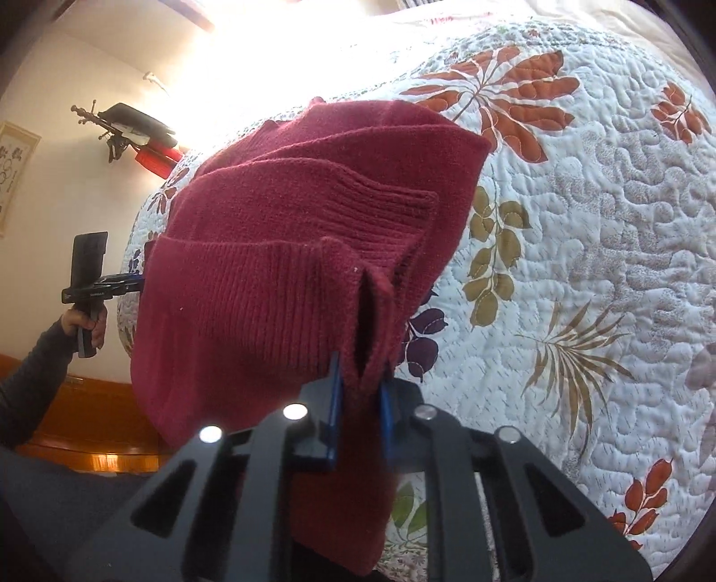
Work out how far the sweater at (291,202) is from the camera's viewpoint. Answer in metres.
0.174 m
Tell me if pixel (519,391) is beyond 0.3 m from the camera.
Nope
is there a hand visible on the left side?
Yes, a hand is holding a black device at the left.
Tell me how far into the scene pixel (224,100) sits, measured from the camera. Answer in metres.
1.806 m
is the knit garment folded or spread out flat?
folded over
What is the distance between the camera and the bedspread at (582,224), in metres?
0.149 m
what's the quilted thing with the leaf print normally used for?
covering a bed
